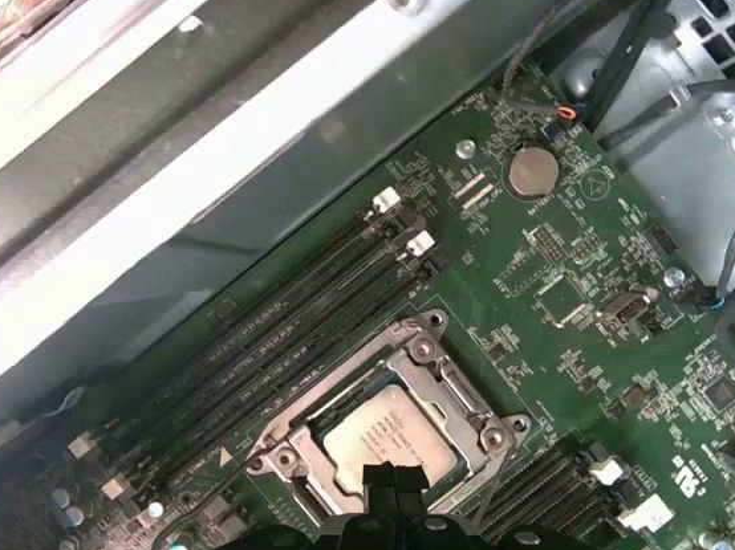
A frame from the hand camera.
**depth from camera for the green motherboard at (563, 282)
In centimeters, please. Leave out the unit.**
21.7

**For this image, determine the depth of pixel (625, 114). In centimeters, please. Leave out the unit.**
23.3

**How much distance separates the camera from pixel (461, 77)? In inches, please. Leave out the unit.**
7.2

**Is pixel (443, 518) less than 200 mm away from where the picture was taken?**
yes

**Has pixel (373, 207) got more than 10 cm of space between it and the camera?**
yes

